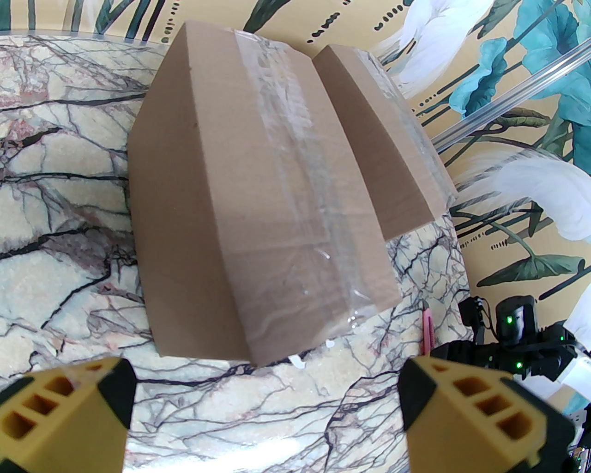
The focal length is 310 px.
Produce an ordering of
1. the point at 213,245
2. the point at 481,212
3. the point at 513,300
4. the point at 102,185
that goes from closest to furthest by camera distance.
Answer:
the point at 213,245 < the point at 102,185 < the point at 513,300 < the point at 481,212

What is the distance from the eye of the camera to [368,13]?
0.40 m

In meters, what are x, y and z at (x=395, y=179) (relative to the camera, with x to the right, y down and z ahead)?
(0.136, -0.051, 0.308)

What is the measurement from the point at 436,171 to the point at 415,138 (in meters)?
0.05

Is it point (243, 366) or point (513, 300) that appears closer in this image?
point (243, 366)

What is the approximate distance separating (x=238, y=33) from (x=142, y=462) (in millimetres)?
377

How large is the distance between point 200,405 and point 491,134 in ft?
3.05

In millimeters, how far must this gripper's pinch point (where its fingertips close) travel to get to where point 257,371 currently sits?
232

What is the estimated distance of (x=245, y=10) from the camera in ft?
1.24

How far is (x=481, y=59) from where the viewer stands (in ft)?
1.58

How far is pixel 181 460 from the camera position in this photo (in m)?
0.22

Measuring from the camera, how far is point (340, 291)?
0.543 ft

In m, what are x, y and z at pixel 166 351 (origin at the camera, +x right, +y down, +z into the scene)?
(-0.082, 0.100, 0.223)

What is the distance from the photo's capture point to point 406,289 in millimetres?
493

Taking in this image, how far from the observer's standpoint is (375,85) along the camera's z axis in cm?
31.6

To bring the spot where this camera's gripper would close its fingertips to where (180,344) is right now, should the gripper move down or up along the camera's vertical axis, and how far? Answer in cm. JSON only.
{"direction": "down", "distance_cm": 3.5}

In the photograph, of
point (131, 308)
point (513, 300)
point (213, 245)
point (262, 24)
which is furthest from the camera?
point (262, 24)

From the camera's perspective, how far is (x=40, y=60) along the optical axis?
0.865ft

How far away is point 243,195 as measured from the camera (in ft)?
0.51

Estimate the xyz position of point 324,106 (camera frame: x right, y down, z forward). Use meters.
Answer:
(0.046, -0.099, 0.237)

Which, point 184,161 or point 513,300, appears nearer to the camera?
point 184,161

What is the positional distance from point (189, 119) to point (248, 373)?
0.816ft

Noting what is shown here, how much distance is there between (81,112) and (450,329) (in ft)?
2.47

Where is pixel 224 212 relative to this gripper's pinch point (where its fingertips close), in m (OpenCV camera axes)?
(-0.016, -0.053, 0.054)

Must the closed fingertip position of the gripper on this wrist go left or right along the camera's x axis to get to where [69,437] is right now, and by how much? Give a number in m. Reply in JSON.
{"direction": "left", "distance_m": 0.043}

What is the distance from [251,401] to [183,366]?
0.272 feet

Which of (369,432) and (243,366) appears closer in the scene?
(243,366)
